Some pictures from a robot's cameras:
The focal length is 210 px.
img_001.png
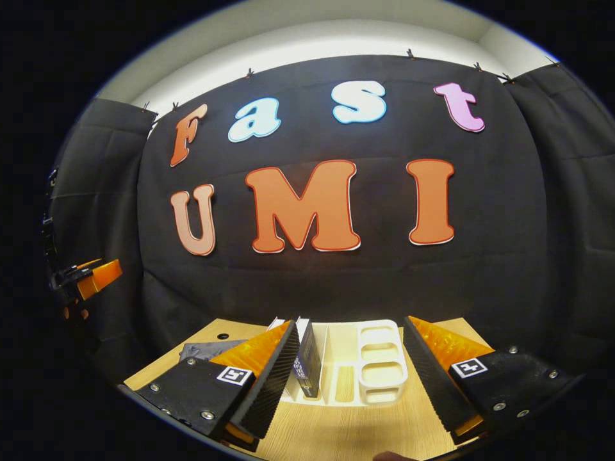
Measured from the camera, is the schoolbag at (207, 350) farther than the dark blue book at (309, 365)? yes
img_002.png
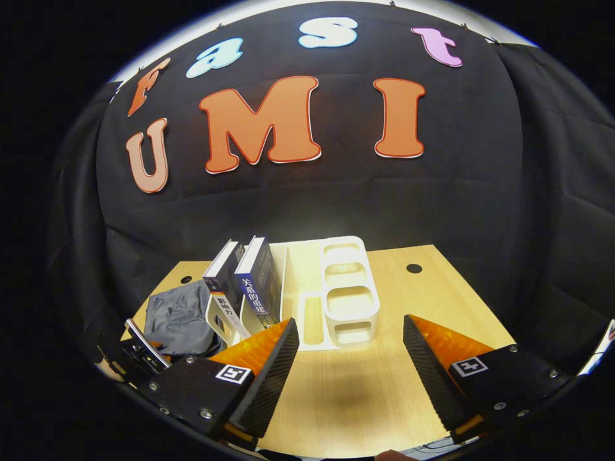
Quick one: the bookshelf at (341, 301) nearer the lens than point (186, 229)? yes
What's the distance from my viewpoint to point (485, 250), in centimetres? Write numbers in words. sixty-five centimetres
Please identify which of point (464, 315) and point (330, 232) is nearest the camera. point (464, 315)
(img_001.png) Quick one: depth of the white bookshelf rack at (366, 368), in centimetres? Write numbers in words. thirty-four centimetres
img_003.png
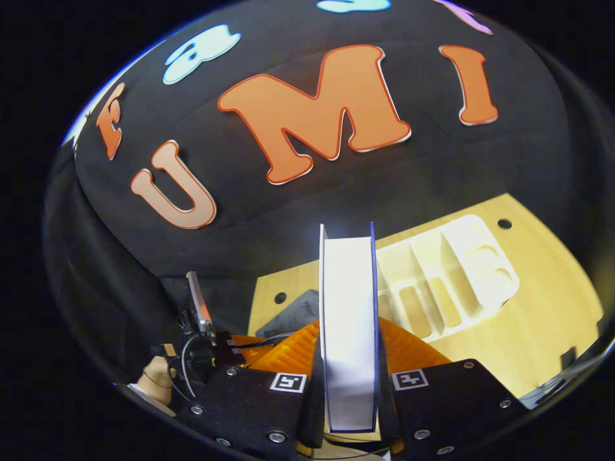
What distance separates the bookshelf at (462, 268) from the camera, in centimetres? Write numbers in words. thirty-four centimetres
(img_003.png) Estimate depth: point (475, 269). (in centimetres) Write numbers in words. thirty-one centimetres
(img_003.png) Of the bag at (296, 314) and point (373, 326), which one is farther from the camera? the bag at (296, 314)
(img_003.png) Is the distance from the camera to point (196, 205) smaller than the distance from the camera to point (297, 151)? no
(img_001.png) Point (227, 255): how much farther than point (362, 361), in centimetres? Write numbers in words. forty centimetres
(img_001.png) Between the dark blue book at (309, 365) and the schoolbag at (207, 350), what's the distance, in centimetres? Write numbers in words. forty-three centimetres
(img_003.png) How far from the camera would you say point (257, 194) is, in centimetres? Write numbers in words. fifty-one centimetres
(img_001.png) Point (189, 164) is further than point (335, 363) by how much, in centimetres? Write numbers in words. twenty-three centimetres
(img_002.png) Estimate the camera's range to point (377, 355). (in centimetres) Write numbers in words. thirty-four centimetres
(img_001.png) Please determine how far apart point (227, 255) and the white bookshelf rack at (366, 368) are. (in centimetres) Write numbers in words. sixty-four centimetres
